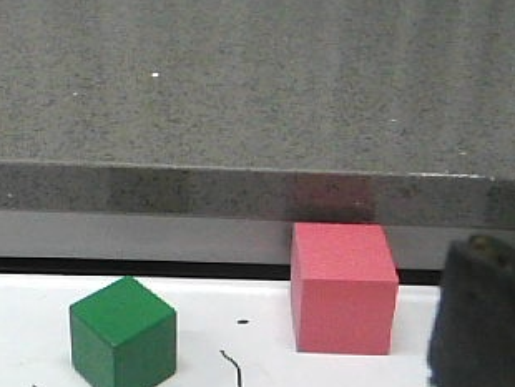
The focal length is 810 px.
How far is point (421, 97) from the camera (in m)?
0.663
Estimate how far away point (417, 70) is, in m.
0.710
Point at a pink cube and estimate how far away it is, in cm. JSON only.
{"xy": [343, 274], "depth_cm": 50.9}
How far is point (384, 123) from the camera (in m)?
0.620
